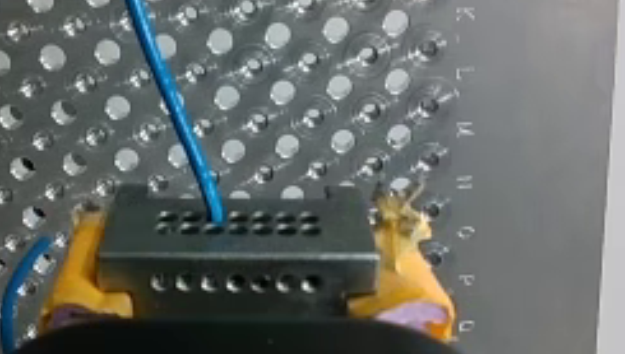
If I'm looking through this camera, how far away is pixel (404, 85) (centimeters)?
27.5 cm or so.

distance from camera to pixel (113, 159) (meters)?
It's 0.281 m away.

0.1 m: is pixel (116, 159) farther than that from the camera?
Yes.

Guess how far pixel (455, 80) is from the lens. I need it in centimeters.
Pixel (455, 80) sits about 27.5 cm away.

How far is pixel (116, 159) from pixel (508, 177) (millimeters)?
Estimated: 145 mm.

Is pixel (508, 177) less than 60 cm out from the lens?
Yes.

